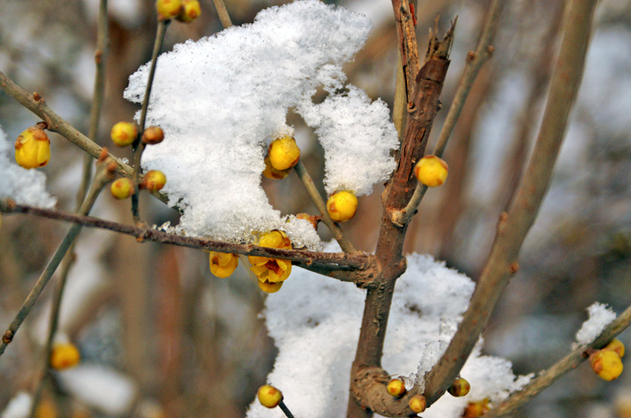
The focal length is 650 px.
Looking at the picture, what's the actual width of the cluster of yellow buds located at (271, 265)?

Something like 0.6 inches.

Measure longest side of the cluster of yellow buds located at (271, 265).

My estimate is 0.9 inches.

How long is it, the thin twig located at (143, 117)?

Maybe 2.3 inches.

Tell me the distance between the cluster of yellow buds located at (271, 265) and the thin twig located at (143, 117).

2.8 inches or so.

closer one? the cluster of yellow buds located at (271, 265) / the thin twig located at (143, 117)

The thin twig is the nearer one.

